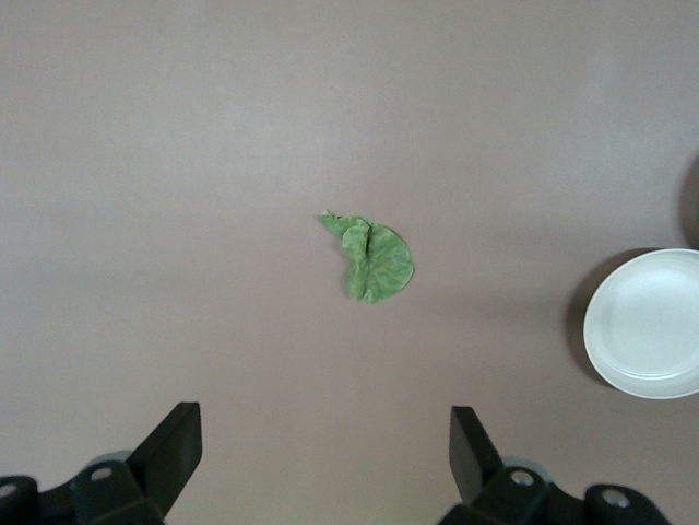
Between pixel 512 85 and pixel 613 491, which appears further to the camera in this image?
pixel 512 85

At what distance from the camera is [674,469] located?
23.20 inches

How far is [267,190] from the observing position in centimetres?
57.9

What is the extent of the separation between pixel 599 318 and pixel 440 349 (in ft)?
0.682

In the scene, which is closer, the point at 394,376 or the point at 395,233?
the point at 395,233

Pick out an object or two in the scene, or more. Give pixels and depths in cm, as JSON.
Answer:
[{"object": "lettuce", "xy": [375, 260], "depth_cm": 57.4}, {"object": "beige plate", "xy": [647, 323], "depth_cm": 54.7}]

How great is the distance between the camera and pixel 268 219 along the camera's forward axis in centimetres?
58.7

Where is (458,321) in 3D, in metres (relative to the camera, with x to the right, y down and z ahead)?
(0.145, 0.074, 0.584)

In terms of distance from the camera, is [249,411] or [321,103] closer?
[321,103]

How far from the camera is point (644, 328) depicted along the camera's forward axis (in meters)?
0.548

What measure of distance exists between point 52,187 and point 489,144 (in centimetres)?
61.8

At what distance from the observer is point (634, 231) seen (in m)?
0.535

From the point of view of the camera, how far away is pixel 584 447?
598 mm

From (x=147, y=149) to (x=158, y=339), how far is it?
28.0 cm

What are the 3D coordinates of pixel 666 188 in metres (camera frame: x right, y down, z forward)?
(0.391, -0.098, 0.522)

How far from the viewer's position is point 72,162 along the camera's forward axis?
0.601 meters

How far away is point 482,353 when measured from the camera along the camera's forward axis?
589 millimetres

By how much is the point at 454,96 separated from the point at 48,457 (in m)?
0.852
